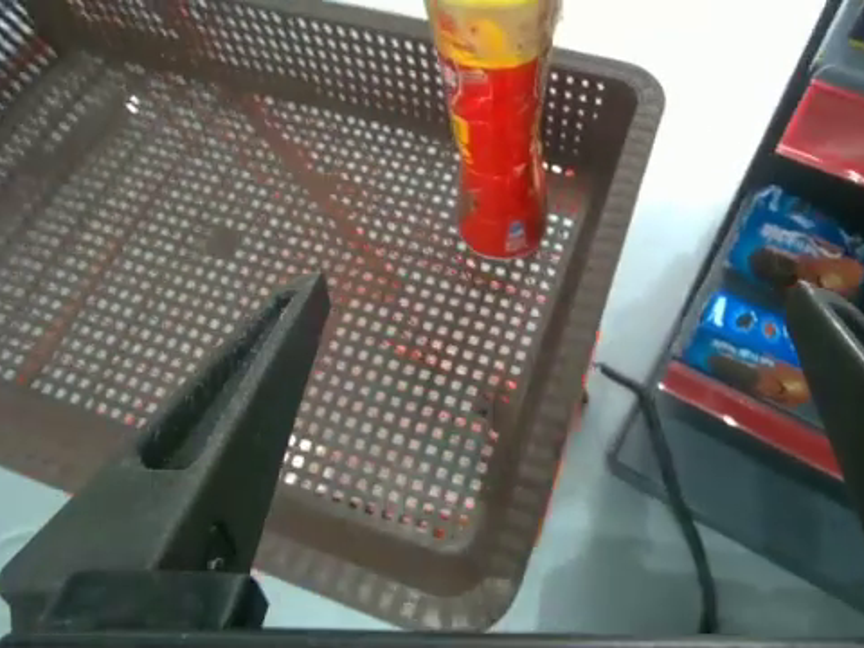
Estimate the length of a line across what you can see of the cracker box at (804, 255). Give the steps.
Real span ~ 14.6 cm
Edges: (741, 221), (860, 285)
Span in pixels = sqrt((860 - 741)**2 + (285 - 221)**2) = 135 px
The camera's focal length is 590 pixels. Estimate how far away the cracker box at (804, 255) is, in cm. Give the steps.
Distance from the camera = focal length * real span / span in pixels = 590 * 14.6 / 135 = 63.8 cm
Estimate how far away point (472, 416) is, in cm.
37.3
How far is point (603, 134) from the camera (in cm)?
42.0
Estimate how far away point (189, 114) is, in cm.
48.0
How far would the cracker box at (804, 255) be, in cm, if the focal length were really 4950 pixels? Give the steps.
Distance from the camera = focal length * real span / span in pixels = 4950 * 14.6 / 135 = 535.3 cm
